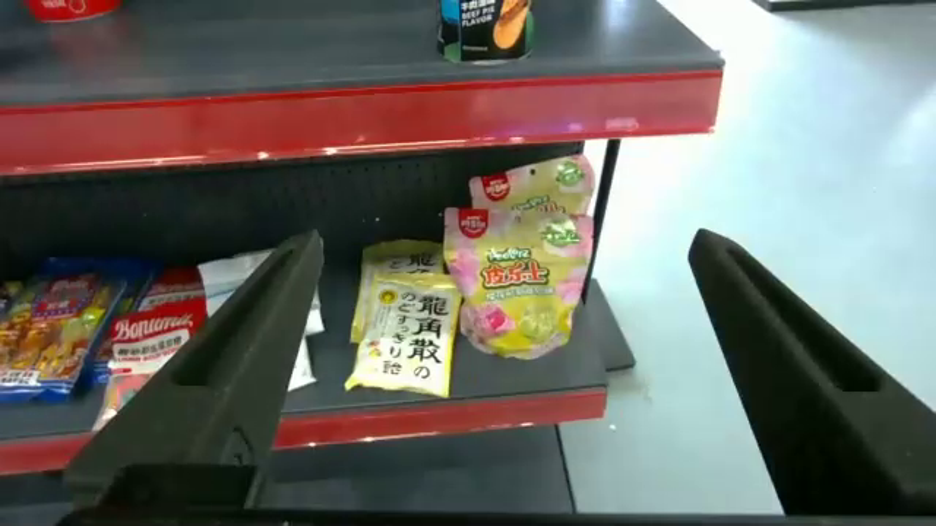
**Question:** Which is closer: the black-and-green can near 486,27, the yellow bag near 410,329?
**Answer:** the black-and-green can

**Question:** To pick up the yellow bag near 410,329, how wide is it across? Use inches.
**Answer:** 4.6 inches

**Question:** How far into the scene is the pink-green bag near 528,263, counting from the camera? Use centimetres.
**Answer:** 55.7 centimetres

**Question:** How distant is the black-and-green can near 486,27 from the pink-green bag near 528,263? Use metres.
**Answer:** 0.311 metres

